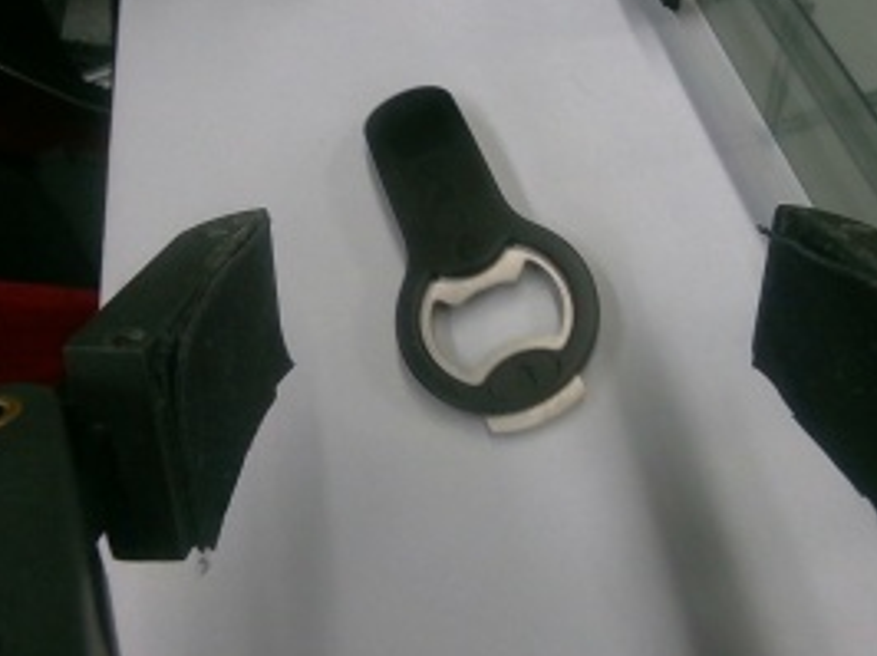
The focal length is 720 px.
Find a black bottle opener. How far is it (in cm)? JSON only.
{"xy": [476, 245], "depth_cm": 16.6}
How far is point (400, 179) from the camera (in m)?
0.181
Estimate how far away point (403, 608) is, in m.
0.139
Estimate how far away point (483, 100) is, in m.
0.199
